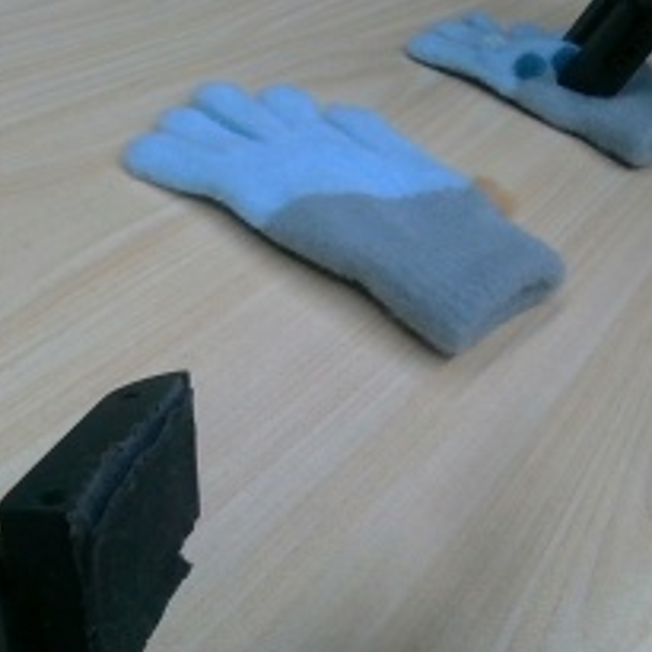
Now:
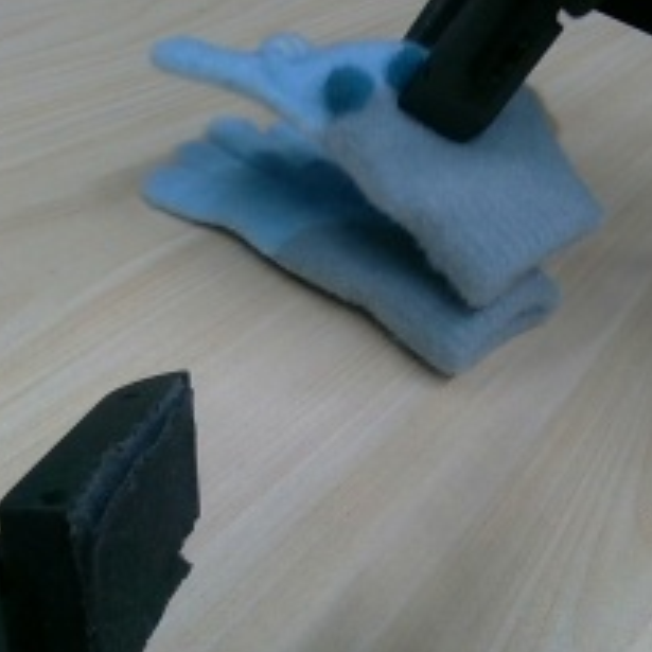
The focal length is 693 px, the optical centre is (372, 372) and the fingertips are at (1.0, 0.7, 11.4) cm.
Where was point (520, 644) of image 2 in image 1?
[526, 639]
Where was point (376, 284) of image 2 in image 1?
[373, 259]
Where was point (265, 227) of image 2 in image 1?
[255, 198]
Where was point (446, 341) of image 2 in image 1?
[447, 319]
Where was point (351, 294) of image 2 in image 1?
[345, 269]
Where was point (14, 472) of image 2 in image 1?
out of view
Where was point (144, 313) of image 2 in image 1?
[126, 289]
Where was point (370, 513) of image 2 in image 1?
[367, 501]
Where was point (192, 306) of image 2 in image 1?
[177, 282]
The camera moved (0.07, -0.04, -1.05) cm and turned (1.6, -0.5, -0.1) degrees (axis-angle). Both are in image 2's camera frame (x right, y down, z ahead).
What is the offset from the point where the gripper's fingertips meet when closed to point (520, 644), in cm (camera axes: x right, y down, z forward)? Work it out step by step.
Match in image 1: (526, 639)
Lens distortion: small
Without the rotation = (526, 639) rotated by (-1.6, 0.5, 0.1) degrees = (534, 662)
Disparity in y = 662 − 644 = 18 px
Pixels from centre = 662 − 372 = 290 px
Depth = (focal length × move down − pixels from centre × move ahead) / disparity = (693 × (-0.04) − 290 × (-1.05)) / 18 = (-27.72 − (-304.5)) / 18 = 276.78 / 18 = 15.4 cm
Right of the camera = (x − centre x) × depth / focal length = (520 − 372) × 15.4 / 693 = 3.3 cm
Down from the camera = (y − centre y) × depth / focal length = (644 − 372) × 15.4 / 693 = 6.0 cm
Offset = (right, down, depth) − fingertips = (3.3, 6.0, 15.4) − (1.0, 0.7, 11.4) = (2.3, 5.3, 4.0) cm
Is that point where the fingertips would close? no
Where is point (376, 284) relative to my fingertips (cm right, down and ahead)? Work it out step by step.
Match in image 1: (373, 259)
Lens distortion: small
Without the rotation = (373, 259) rotated by (-1.6, 0.5, 0.1) degrees = (379, 279)
Disparity in y = 279 − 284 = -5 px, too small to triangulate
Estimated depth ≈ 19.4 cm
Right of the camera = (x − centre x) × depth / focal length = (376 − 372) × 19.4 / 693 = 0.1 cm
Down from the camera = (y − centre y) × depth / focal length = (284 − 372) × 19.4 / 693 = -2.5 cm
Offset = (right, down, depth) − fingertips = (0.1, -2.5, 19.4) − (1.0, 0.7, 11.4) = (-0.9, -3.2, 8.0) cm
Is that point where the fingertips would close? no
